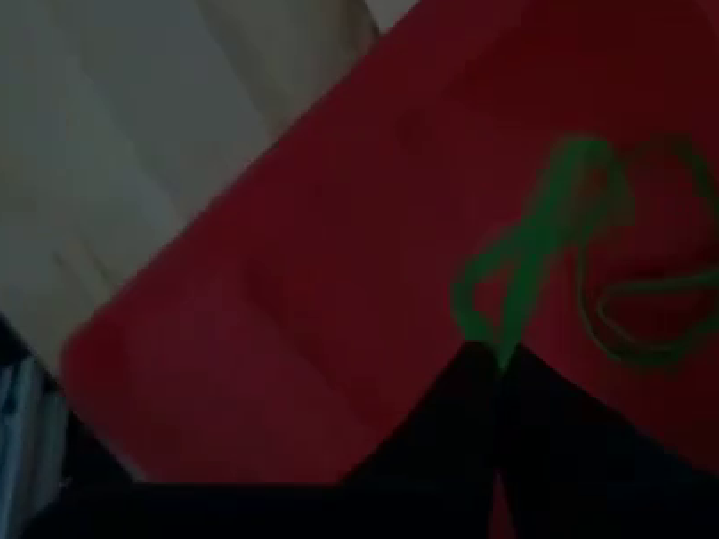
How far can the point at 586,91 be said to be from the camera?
0.478 feet

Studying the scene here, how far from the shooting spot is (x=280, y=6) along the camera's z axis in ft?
0.541

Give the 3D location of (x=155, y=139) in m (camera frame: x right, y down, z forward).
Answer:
(-0.064, -0.042, 0.196)

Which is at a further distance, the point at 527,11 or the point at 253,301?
the point at 253,301

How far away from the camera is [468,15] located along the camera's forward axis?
149mm

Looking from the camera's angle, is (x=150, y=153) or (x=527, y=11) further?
(x=150, y=153)

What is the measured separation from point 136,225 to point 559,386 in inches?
6.76

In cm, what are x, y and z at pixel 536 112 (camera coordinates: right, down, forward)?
(4.8, -4.3, 15.2)

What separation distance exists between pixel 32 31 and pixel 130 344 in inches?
4.43

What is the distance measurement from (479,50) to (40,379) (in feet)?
0.724

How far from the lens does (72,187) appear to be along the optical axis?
21.5 centimetres

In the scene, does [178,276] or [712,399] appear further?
[178,276]

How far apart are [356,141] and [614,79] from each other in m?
0.074

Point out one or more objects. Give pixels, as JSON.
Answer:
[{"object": "green rubber band", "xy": [534, 262]}]

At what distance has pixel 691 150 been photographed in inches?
5.61

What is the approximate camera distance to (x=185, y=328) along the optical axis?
0.740 ft

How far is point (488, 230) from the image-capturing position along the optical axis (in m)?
0.170

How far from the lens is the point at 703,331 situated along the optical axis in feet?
0.521
